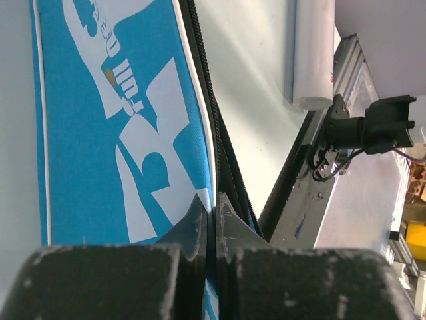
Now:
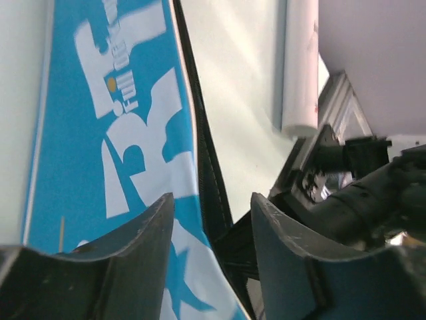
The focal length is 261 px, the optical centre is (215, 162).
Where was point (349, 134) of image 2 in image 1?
[358, 104]
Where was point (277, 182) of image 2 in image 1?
[288, 159]
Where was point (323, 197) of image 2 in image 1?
[333, 173]
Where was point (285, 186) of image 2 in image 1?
[295, 163]
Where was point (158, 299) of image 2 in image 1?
on the gripper
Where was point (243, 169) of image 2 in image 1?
[253, 147]
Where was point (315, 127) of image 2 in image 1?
[330, 99]
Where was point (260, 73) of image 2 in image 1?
[270, 38]
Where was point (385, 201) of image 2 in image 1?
moved
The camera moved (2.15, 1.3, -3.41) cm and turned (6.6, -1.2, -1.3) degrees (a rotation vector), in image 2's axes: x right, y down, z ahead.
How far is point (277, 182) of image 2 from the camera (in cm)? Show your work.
Match in image 1: (288, 159)
Lens distortion: small
Without the rotation = (288, 159) rotated by (-6.6, 1.2, 1.3) degrees = (294, 191)
Shift in x = 294 - 277 = 17 px
Pixels from centre = 294 - 215 = 79 px
Depth = (focal length · move right - pixels from centre · move ahead) / shift = (261 · 2.15 - 79 · (-3.41)) / 17 = (561.15 - (-269.39)) / 17 = 830.54 / 17 = 48.9 cm
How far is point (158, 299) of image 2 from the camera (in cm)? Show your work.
Match in image 1: it moves with the camera, so can't triangulate
Estimated depth ≈ 10.5 cm
